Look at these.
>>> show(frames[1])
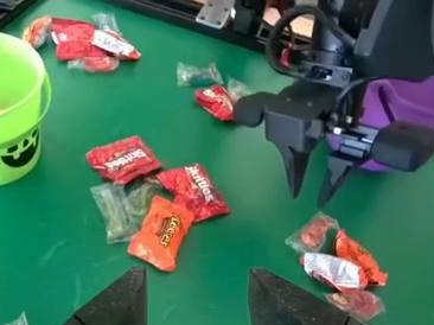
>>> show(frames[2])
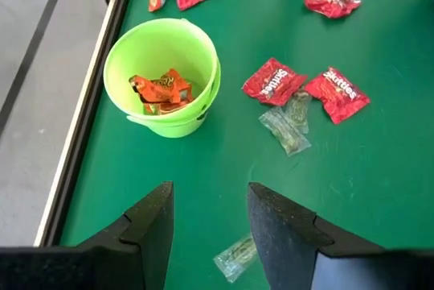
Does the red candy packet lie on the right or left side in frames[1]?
left
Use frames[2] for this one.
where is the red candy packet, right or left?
right
